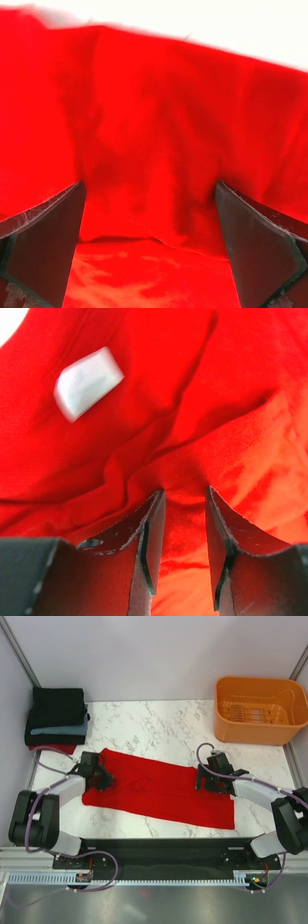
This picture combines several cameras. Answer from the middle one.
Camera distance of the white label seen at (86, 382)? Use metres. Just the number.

0.117

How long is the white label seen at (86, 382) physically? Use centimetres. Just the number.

3.4

